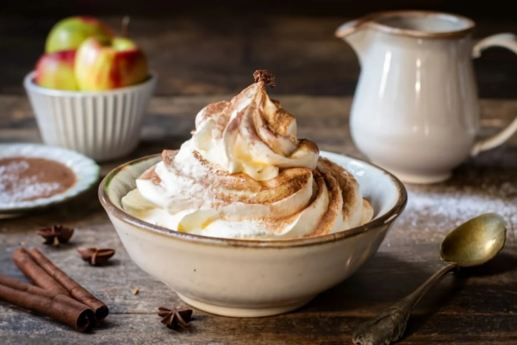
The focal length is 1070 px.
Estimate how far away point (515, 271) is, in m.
0.59
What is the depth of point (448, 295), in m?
0.56
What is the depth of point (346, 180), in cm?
55.2
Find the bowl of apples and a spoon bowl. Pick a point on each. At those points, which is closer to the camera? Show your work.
Bowl of apples: pixel (91, 89), depth ~ 76.8 cm
Spoon bowl: pixel (474, 241), depth ~ 59.7 cm
Comparison: 59.7 < 76.8
Closer to the camera: spoon bowl
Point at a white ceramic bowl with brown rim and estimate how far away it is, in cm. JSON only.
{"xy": [251, 261], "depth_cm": 48.7}
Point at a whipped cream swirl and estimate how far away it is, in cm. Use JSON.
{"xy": [248, 177], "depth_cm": 52.8}
